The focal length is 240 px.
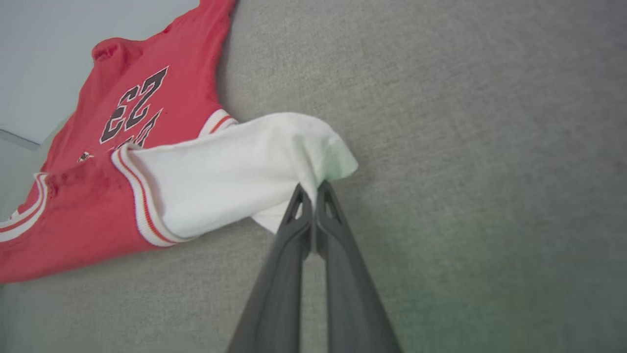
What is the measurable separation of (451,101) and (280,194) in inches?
3.74

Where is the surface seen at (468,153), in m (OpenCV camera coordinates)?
(0.069, -0.009, 0.104)

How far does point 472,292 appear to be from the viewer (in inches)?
3.49

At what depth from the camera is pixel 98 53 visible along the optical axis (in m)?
0.377

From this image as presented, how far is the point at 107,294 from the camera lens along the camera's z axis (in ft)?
0.592

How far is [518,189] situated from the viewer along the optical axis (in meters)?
0.093

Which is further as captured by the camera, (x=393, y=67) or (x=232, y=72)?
(x=232, y=72)

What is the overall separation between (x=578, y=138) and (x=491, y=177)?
1.43 inches

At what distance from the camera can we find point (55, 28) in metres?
0.490

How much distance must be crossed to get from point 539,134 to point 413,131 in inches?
1.98

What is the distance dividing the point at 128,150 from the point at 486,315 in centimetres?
18.6

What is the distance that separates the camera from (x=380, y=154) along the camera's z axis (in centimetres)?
12.0

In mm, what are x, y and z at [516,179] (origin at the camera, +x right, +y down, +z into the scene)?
(83, 2, 94)

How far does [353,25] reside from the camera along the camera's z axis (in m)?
0.158

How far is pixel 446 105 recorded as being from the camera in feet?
0.377

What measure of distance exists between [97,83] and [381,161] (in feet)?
1.543

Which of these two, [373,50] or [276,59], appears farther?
[276,59]

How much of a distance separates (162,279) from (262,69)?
0.537 ft

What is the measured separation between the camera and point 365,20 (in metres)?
0.155

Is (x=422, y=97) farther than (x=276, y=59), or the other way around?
(x=276, y=59)

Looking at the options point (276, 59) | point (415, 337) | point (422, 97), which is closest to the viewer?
point (415, 337)

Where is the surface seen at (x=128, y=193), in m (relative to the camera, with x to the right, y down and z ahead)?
(-0.106, 0.011, 0.135)

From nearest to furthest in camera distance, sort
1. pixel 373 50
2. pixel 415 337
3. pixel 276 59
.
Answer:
pixel 415 337, pixel 373 50, pixel 276 59
